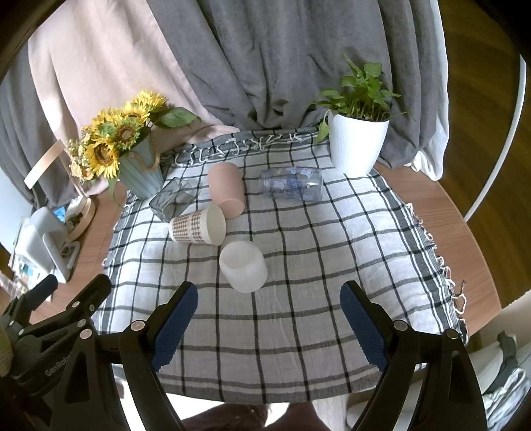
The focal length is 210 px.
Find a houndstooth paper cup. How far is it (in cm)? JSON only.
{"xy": [197, 225], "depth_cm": 32.7}
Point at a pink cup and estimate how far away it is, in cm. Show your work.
Position in the image: (226, 190)
Endpoints: (210, 194), (243, 187)
Size in pixels = sqrt((243 - 210)^2 + (194 - 187)^2) = 34 px
Real size: about 6.7 cm
Distance from the camera = focal length * real size / size in pixels = 210 * 6.7 / 34 = 41.4 cm
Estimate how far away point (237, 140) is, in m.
0.55
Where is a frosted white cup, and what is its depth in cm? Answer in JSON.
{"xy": [243, 266], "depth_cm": 27.0}
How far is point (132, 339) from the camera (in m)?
0.06
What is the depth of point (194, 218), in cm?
33.3
